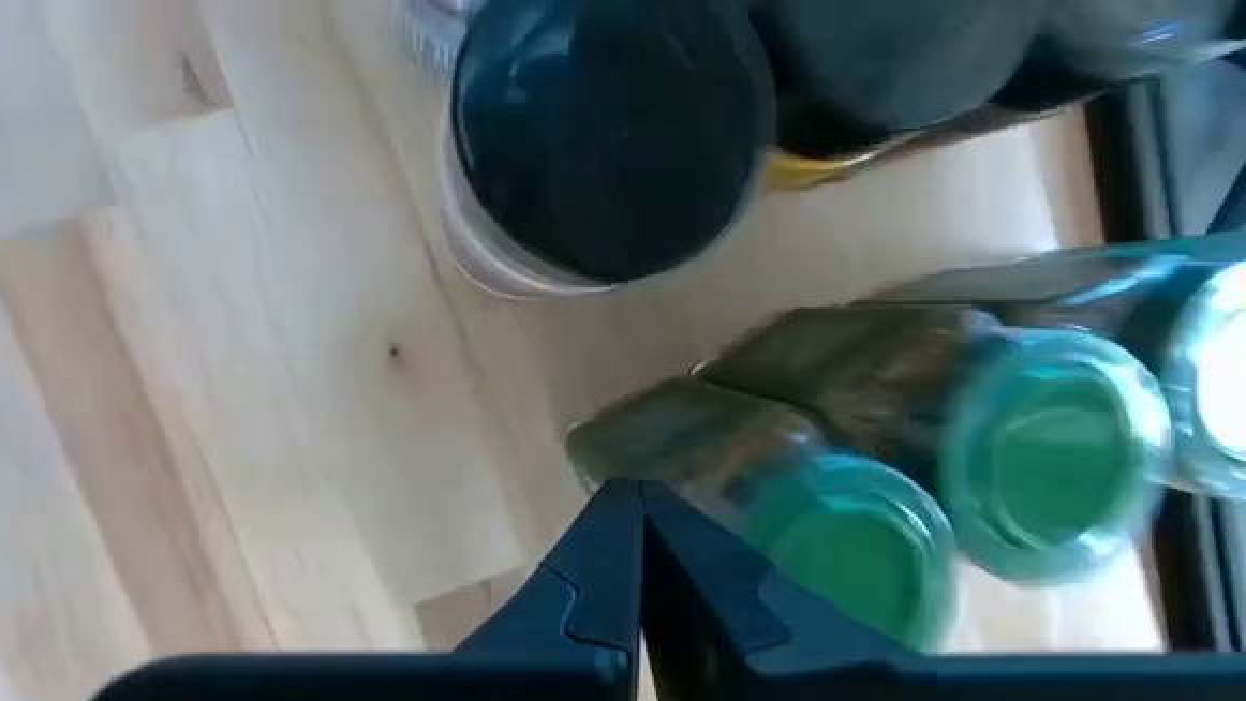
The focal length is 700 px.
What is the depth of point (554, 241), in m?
0.09
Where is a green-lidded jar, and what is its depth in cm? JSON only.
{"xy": [833, 515], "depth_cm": 11.1}
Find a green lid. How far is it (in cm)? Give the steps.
Location: (1058, 427)
Edge pixels: (1049, 580), (1058, 334)
Size in pixels = √((1058 - 1049)² + (580 - 334)²) = 246 px
Physical size ≈ 4.3 cm
Depth = focal length × physical size / size in pixels = 700 × 4.3 / 246 = 12.2 cm
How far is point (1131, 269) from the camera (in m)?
0.14
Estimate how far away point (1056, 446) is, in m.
0.12
